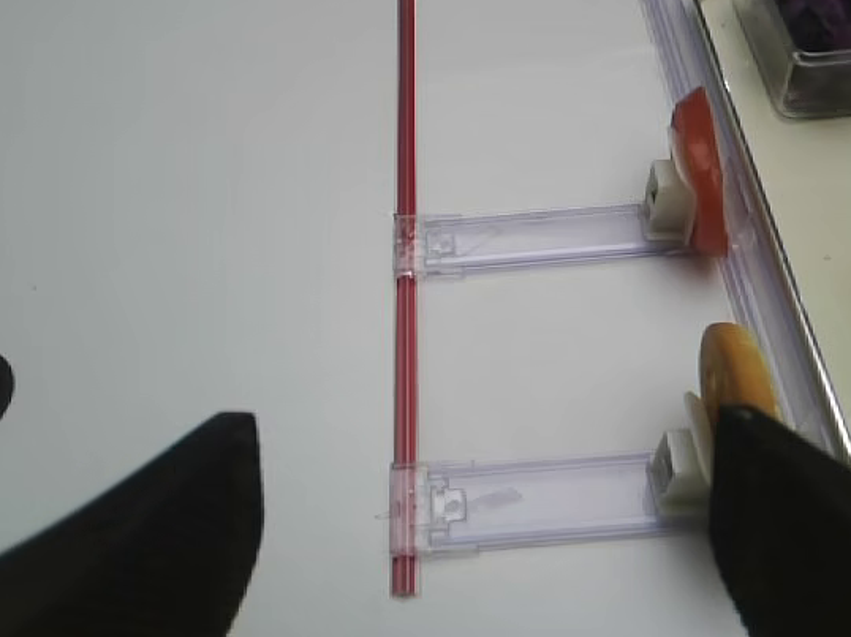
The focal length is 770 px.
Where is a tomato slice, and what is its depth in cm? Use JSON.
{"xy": [695, 146], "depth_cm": 36.2}
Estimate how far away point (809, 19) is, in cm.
43.9
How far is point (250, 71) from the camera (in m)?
0.502
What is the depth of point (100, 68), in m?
0.513
